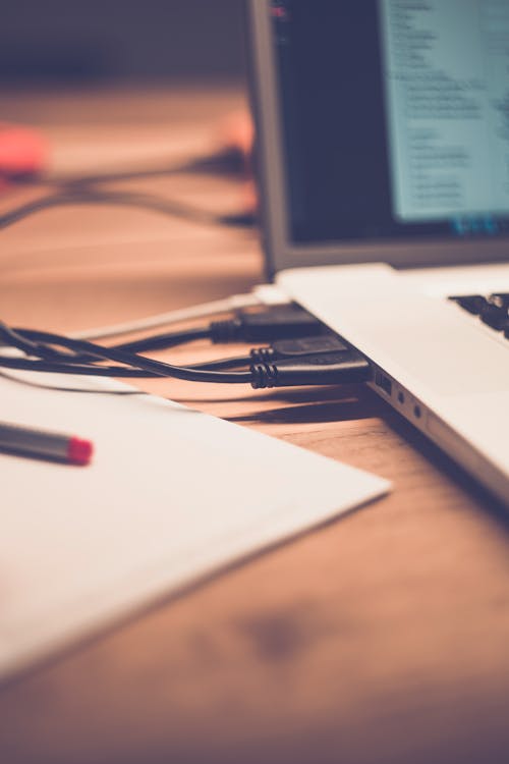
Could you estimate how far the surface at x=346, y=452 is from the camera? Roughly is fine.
The surface at x=346, y=452 lies at roughly 34 cm from the camera.
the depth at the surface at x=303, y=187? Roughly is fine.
The z-distance from the camera to the surface at x=303, y=187 is 41 cm.
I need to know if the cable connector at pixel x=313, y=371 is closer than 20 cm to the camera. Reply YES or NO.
NO.
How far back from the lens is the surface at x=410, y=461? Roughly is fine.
Measured from the camera, the surface at x=410, y=461 is 33 cm away.
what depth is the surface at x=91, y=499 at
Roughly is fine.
The surface at x=91, y=499 is at a depth of 32 cm.
